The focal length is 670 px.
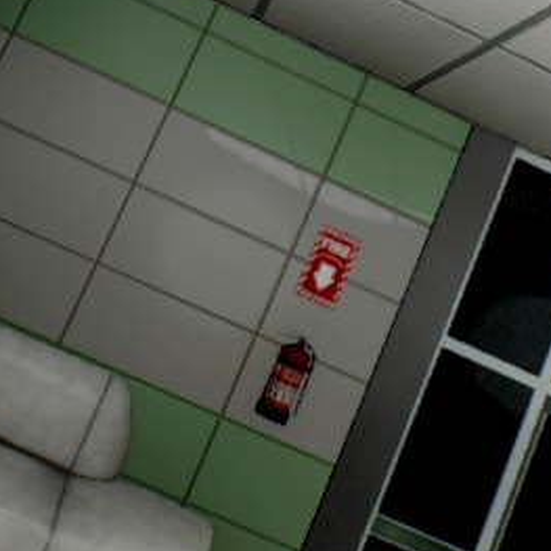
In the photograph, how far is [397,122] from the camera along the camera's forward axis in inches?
160

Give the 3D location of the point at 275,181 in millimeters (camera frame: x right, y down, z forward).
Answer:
(-11, -573, 3929)

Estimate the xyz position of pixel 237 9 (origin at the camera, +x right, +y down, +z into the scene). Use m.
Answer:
(-0.23, -1.59, 3.79)

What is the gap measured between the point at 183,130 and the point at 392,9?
1.39 m

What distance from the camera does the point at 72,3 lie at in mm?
3626

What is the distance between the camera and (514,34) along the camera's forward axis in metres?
2.89

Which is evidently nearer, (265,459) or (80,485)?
(80,485)

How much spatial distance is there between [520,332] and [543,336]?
0.15 m

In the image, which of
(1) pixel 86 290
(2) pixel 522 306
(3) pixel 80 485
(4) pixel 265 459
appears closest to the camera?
(3) pixel 80 485

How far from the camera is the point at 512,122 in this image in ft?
12.6

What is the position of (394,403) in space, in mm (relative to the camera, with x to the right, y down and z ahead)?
(668, 703, 4121)

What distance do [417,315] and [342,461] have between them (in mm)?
943

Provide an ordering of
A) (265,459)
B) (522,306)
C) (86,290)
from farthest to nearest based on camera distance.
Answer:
(522,306) → (265,459) → (86,290)

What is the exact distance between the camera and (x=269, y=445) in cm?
402

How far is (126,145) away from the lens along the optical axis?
3.74 meters

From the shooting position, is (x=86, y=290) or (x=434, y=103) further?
(x=434, y=103)

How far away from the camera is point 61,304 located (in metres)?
3.73

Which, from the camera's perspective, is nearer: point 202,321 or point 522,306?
point 202,321

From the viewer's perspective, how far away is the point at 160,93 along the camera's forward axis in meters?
3.76

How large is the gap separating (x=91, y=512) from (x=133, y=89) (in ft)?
7.26

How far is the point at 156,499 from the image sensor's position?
3.70m

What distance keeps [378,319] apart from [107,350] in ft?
5.17

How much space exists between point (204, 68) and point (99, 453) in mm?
2196
